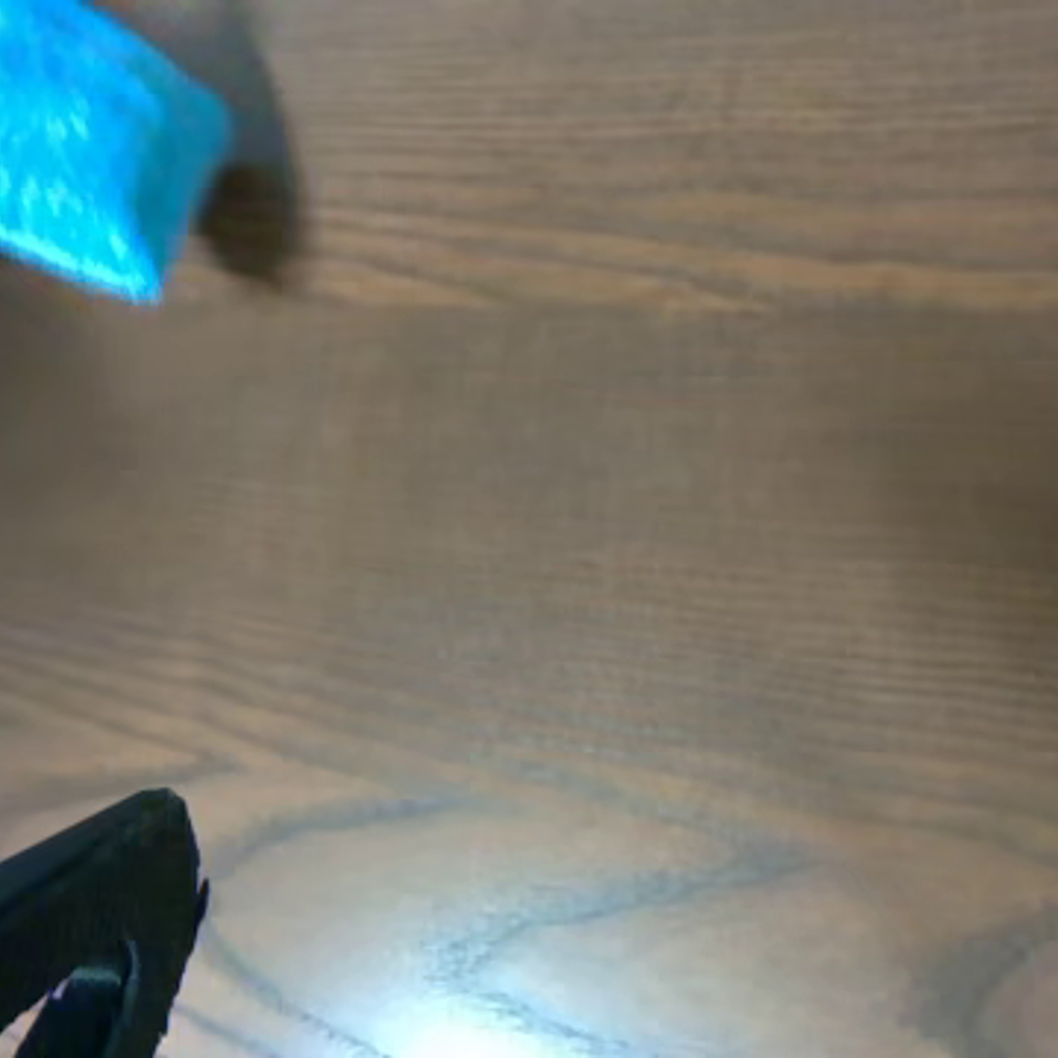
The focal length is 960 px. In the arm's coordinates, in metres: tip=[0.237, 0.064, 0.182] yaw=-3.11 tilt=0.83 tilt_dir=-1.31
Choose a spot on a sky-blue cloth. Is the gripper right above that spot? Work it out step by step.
Sky-blue cloth: at (16, 127)
Spot straight below the gripper: (810, 890)
Offset right in the image ≈ -0.235 m
Offset up in the image ≈ 0.229 m
Image right, in the arm's axes = (cos(yaw), sin(yaw)) = (cos(-3.11), sin(-3.11)) = (-1.000, -0.032)
Image up, in the arm's axes = (-sin(yaw), cos(yaw)) = (0.032, -1.000)
Move = offset right · image right + offset up · image up = -0.235 · (-1.000, -0.032) + 0.229 · (0.032, -1.000) = (0.242, -0.221) m
Target = tip + move = (0.237, 0.064) + (0.242, -0.221) = (0.479, -0.157) m
Distance to move = √(0.242² + (-0.221)²) = 0.328 m
Lined up (within 0.02 m)? 0.328 ≥ 0.02, so no
